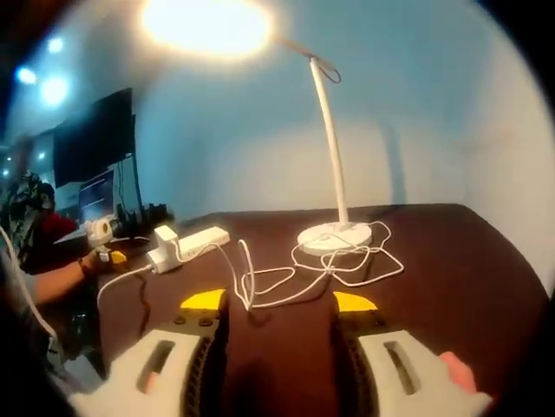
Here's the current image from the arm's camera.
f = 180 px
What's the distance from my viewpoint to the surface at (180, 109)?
39.9 in.

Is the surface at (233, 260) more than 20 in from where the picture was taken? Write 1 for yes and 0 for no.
0

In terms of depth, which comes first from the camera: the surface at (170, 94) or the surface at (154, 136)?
The surface at (170, 94).

